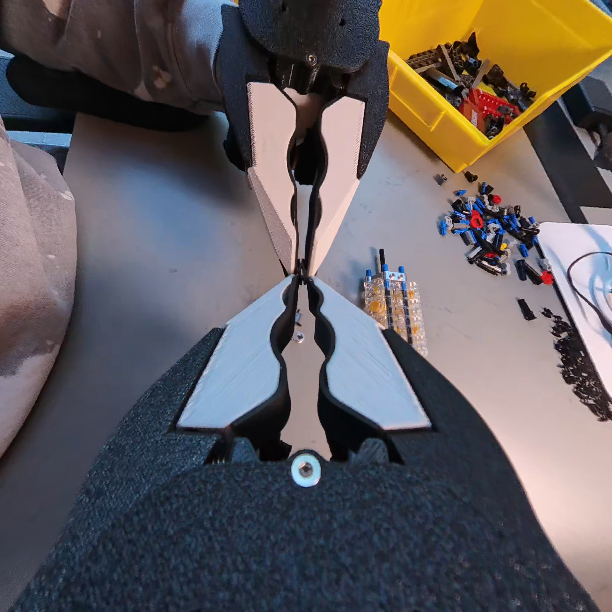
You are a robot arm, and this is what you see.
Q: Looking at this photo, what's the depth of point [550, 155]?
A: Around 0.389 meters
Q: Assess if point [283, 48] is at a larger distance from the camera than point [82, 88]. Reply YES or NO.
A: NO
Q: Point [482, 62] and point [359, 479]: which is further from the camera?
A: Point [482, 62]
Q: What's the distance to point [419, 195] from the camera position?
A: Around 0.301 meters
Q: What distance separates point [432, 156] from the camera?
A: Around 0.330 meters
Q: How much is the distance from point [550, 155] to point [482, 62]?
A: Around 0.183 meters
